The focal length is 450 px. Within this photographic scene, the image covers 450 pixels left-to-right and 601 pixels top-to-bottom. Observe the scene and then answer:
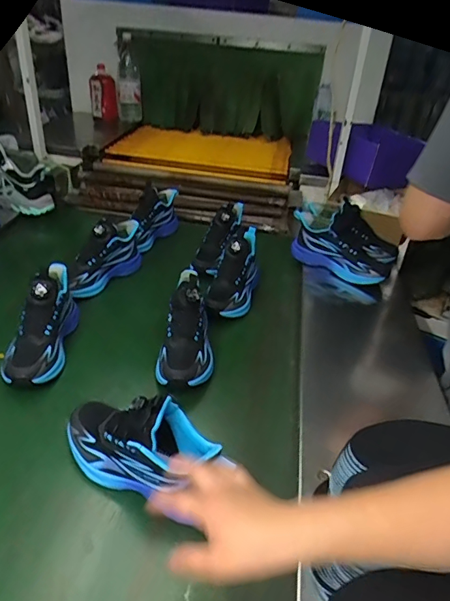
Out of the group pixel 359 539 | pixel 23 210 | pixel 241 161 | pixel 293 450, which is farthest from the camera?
pixel 241 161

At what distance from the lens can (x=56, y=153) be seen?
1.40 m

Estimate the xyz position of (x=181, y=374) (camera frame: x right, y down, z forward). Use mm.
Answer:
(-68, 117, 707)

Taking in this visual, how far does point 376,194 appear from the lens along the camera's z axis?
1134 mm

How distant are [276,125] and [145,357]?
1.11 metres

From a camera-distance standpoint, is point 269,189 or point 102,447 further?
point 269,189

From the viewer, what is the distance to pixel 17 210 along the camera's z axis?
119.5 cm

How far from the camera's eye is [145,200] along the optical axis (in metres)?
1.09

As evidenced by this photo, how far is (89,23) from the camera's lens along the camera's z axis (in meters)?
1.52

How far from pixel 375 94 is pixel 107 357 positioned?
1216 mm

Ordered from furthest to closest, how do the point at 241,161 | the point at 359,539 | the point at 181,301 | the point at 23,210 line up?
1. the point at 241,161
2. the point at 23,210
3. the point at 181,301
4. the point at 359,539

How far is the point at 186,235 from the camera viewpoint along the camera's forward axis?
1.25 m

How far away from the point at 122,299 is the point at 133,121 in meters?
0.95

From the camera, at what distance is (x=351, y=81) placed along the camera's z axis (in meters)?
1.09

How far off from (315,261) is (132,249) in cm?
42.4

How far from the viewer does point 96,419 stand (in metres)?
0.60

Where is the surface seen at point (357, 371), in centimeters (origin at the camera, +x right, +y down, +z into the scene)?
(39.0, 20.8, 131.6)

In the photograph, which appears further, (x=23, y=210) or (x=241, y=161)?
(x=241, y=161)

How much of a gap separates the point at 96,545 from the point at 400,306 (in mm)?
866

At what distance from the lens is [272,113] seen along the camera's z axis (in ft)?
5.18

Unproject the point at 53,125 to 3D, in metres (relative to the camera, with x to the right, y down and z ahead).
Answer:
(-0.763, -0.775, 1.989)

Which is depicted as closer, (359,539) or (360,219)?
(359,539)

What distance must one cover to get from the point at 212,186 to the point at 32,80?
57.8 cm
